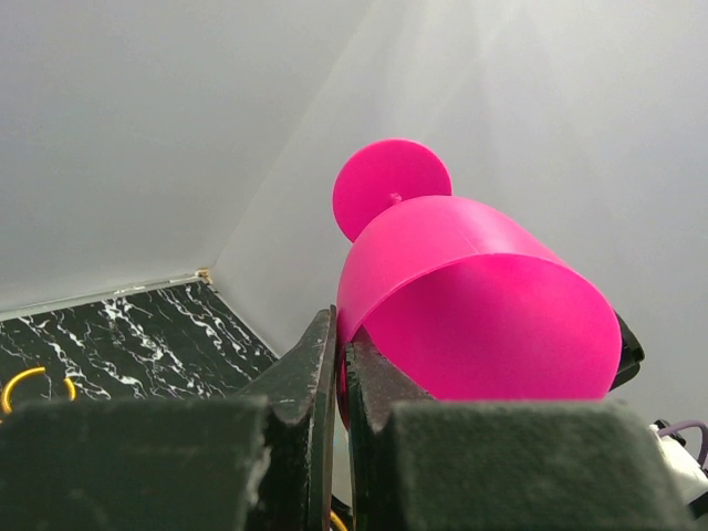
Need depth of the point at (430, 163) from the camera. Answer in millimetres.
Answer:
252 millimetres
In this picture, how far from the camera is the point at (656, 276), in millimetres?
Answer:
651 millimetres
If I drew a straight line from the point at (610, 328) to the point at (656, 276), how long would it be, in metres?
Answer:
0.647 metres
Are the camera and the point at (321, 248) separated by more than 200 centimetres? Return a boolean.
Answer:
false
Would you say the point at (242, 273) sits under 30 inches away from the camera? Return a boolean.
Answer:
false
